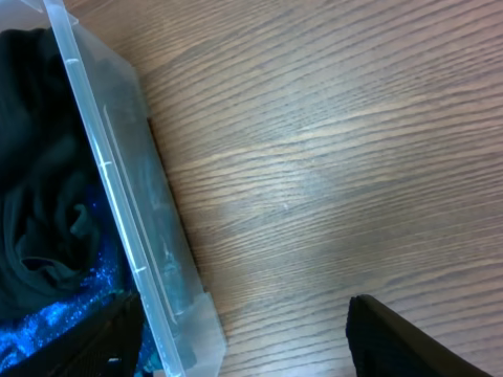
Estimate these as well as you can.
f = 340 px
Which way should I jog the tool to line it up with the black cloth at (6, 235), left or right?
left
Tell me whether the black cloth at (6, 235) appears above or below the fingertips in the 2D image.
above
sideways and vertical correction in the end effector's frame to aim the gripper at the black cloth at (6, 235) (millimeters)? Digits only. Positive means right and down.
[-175, 64]
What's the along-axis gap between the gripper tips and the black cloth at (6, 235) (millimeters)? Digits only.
138
